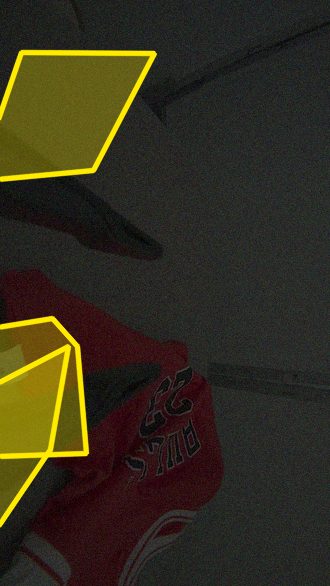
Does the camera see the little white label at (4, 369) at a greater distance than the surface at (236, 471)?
no
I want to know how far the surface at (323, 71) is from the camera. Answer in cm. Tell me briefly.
Approximately 73.7 centimeters.
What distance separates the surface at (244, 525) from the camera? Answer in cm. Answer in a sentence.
The surface at (244, 525) sits about 71.6 centimeters away.
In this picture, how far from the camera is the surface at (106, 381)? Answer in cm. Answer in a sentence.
That's 8.3 centimeters.
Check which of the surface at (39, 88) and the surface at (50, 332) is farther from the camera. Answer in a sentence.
The surface at (39, 88), it's more distant.
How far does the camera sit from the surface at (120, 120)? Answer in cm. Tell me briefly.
Roughly 31.6 centimeters.
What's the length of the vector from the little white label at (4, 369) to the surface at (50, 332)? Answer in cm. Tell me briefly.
Somewhere around 3.9 centimeters.
